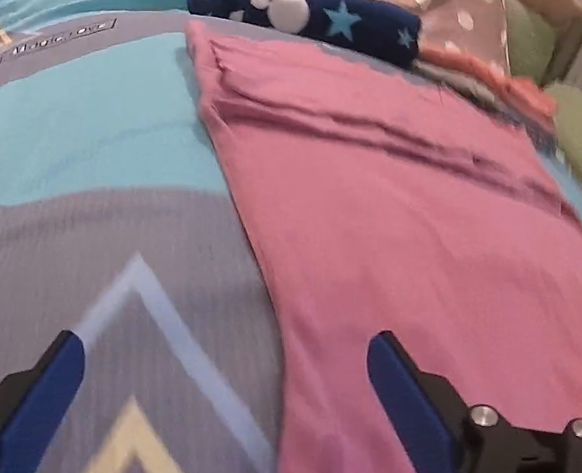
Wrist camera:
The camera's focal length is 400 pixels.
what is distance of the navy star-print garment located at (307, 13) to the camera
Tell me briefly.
It's roughly 19.8in from the lens.
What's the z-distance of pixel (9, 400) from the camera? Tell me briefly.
I'd say 2.5in.
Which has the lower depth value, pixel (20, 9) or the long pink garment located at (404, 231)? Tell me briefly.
That's the long pink garment located at (404, 231).
